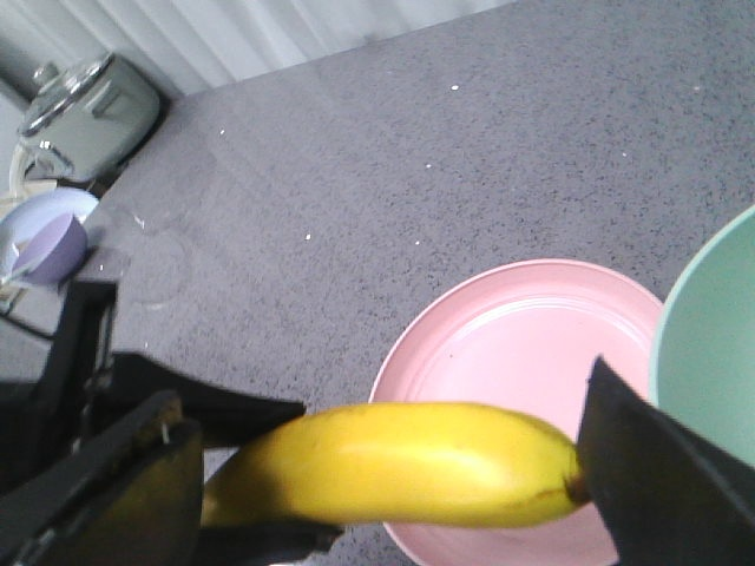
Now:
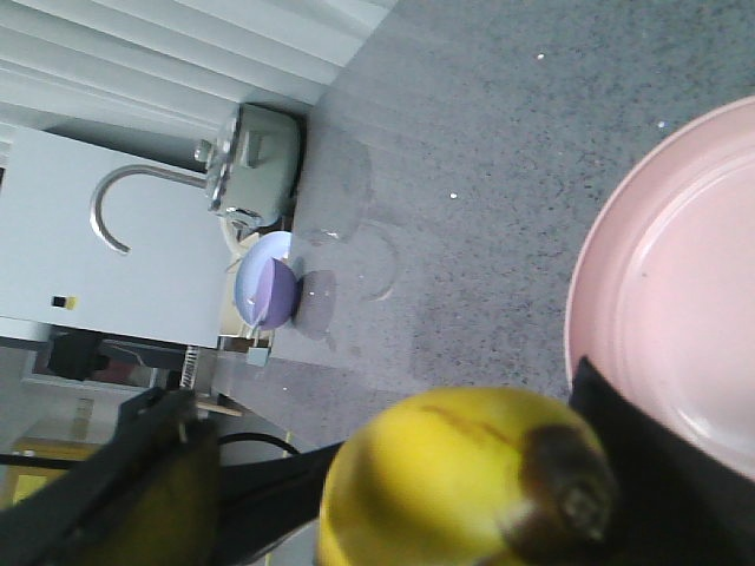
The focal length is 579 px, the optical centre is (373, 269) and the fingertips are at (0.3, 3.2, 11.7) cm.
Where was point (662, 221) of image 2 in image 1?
[478, 321]
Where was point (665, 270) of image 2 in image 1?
[467, 356]
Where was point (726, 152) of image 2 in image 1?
[539, 291]
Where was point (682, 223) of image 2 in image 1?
[492, 328]
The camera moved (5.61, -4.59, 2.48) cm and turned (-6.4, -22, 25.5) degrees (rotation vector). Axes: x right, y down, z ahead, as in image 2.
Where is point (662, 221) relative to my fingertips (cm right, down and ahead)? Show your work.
Match in image 1: (478, 321)
Lens distortion: small
Without the rotation = (478, 321) rotated by (6.4, 22, -25.5) degrees = (731, 147)
Shift in y = 147 - 221 = -74 px
Pixels from centre = 147 - 269 = -122 px
Depth = (focal length * move down - pixels from centre * move ahead) / shift = (579 * (-4.59) - (-122) * 2.48) / (-74) = (-2657.61 - (-302.56)) / (-74) = -2355.05 / (-74) = 31.8 cm
Right of the camera ~ 15.7 cm
Down from the camera ~ -2.6 cm
Offset = (right, down, depth) - fingertips = (15.7, -2.6, 31.8) - (0.3, 3.2, 11.7) = (15.4, -5.8, 20.1) cm
Would closing now pinch that exact spot? no
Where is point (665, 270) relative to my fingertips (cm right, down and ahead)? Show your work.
Match in image 1: (467, 356)
Lens distortion: small
Without the rotation = (467, 356) rotated by (6.4, 22, -25.5) degrees = (734, 190)
Shift in y = 190 - 270 = -80 px
Pixels from centre = 190 - 269 = -79 px
Depth = (focal length * move down - pixels from centre * move ahead) / shift = (579 * (-4.59) - (-79) * 2.48) / (-80) = (-2657.61 - (-195.92)) / (-80) = -2461.69 / (-80) = 30.8 cm
Right of the camera = (x - centre x) * depth / focal length = (665 - 373) * 30.8 / 579 = 15.5 cm
Down from the camera = (y - centre y) * depth / focal length = (270 - 269) * 30.8 / 579 = 0.1 cm
Offset = (right, down, depth) - fingertips = (15.5, 0.1, 30.8) - (0.3, 3.2, 11.7) = (15.2, -3.1, 19.1) cm
Would closing now pinch that exact spot? no
